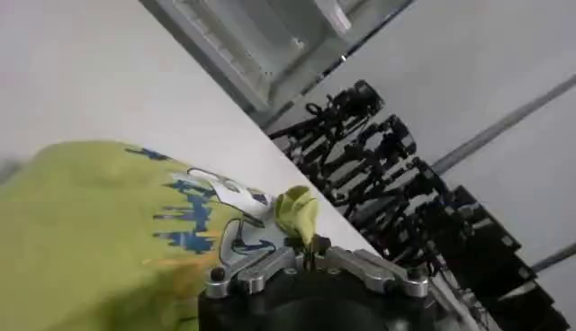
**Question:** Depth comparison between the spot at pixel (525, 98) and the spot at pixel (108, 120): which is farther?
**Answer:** That would be the spot at pixel (525, 98).

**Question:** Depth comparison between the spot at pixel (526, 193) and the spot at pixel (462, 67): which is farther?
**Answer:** That would be the spot at pixel (526, 193).

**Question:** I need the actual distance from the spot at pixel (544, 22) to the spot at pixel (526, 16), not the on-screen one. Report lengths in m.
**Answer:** It comes to 0.11 meters.

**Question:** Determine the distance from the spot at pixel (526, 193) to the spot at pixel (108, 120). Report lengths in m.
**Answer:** Roughly 2.50 meters in a straight line.

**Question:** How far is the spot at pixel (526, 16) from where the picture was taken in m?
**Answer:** It's about 1.49 meters away.

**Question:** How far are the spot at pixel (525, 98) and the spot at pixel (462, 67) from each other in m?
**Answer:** It comes to 0.47 meters.

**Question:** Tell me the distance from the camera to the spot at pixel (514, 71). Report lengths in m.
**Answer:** 1.63 meters from the camera.

